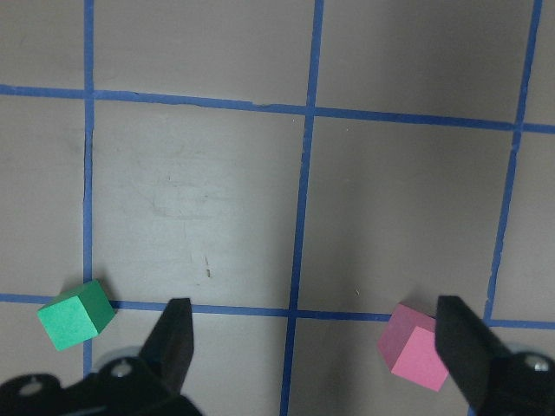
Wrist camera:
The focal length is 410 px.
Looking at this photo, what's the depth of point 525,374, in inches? Depth: 3.7 in.
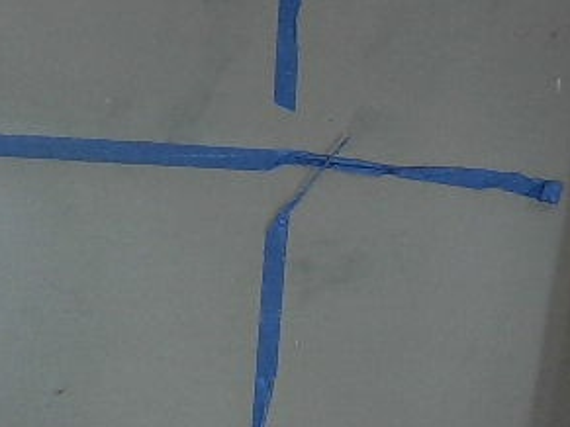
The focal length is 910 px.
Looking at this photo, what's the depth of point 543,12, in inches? Depth: 16.2 in.
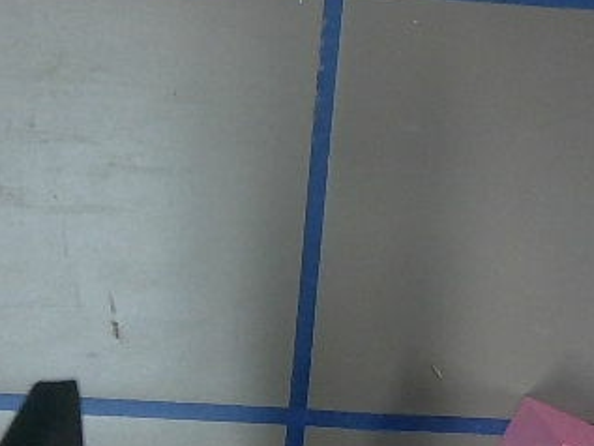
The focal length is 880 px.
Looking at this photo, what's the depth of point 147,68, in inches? Depth: 17.6 in.
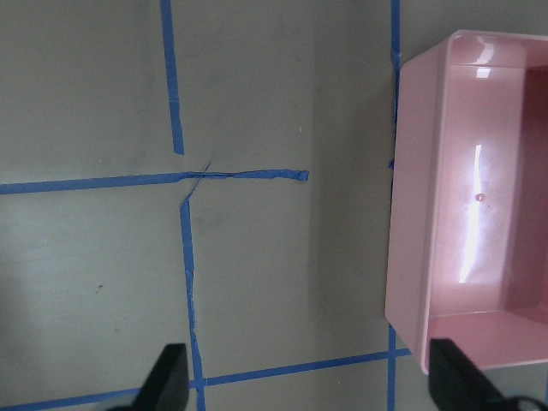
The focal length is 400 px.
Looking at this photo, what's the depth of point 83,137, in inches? Depth: 15.2 in.
